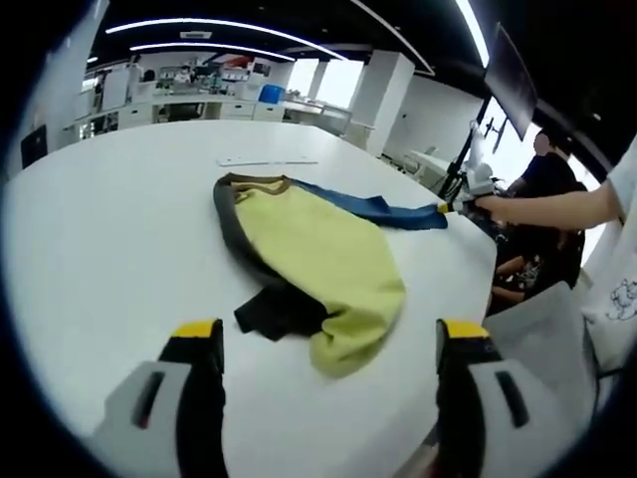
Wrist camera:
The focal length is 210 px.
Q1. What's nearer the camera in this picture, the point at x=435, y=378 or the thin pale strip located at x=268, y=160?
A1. the point at x=435, y=378

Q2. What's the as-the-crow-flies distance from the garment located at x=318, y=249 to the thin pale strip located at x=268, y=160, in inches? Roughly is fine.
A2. roughly 14 inches

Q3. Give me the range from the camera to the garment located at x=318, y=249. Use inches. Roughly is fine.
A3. roughly 10 inches

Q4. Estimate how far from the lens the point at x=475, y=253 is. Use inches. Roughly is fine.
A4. roughly 18 inches

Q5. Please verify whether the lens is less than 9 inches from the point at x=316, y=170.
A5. no

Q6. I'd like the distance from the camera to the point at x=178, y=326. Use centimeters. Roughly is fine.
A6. roughly 15 centimeters

